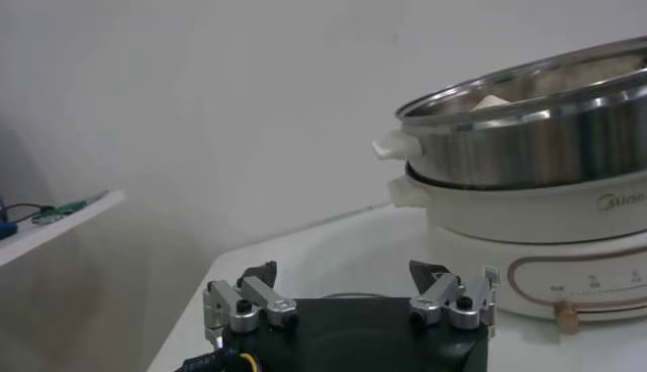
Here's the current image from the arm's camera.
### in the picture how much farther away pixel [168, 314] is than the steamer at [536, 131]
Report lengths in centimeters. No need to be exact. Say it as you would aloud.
Fifty-four centimetres

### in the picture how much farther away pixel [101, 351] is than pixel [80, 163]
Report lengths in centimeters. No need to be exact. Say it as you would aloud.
Thirteen centimetres

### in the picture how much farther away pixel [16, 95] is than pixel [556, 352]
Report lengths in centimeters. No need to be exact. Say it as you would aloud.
Thirty-eight centimetres

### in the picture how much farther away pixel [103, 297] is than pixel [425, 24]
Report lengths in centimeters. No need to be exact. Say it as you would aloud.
Seventeen centimetres

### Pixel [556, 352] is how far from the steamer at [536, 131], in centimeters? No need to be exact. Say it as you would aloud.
Nineteen centimetres

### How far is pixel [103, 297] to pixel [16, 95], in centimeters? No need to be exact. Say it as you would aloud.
Forty-seven centimetres

